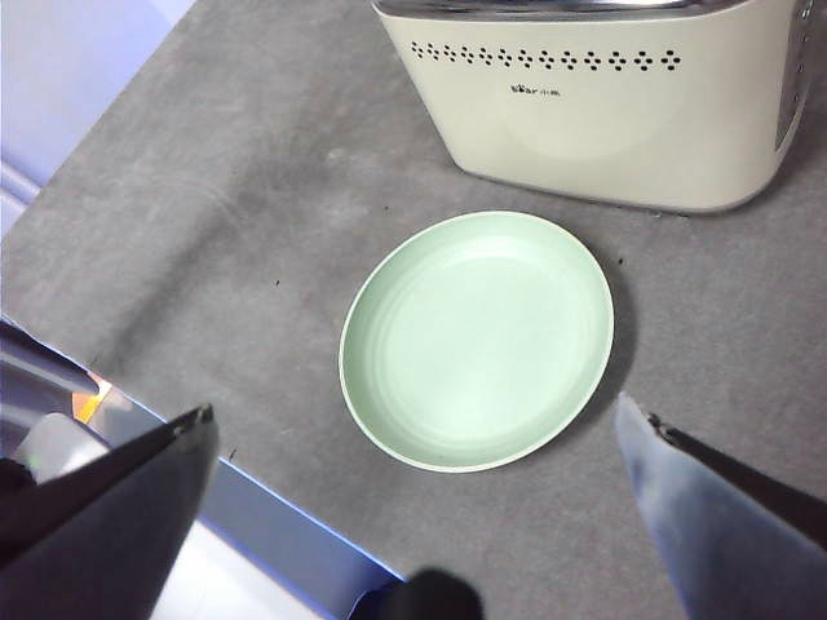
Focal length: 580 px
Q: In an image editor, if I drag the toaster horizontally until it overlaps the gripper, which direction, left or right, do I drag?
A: left
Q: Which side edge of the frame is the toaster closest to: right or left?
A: right
